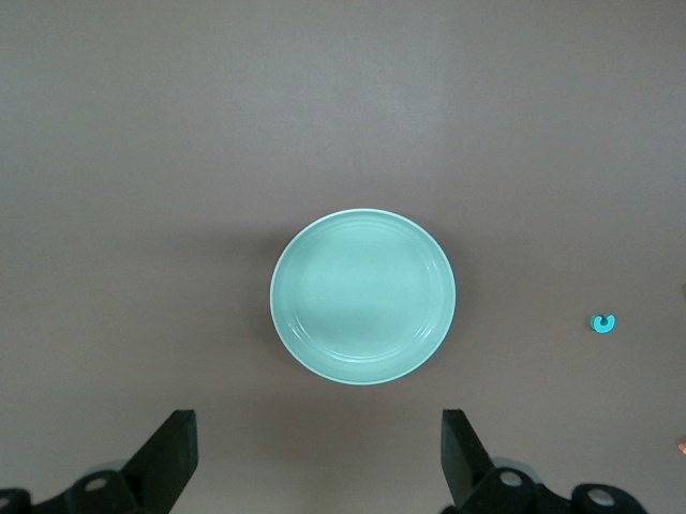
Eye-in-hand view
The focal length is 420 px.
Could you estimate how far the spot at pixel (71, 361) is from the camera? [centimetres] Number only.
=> 48.1
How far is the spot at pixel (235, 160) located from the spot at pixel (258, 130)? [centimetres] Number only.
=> 4.0
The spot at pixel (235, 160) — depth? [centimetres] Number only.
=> 43.4
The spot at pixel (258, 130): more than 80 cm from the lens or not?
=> No
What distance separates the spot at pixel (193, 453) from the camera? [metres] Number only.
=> 0.147
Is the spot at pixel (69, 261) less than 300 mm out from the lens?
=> No
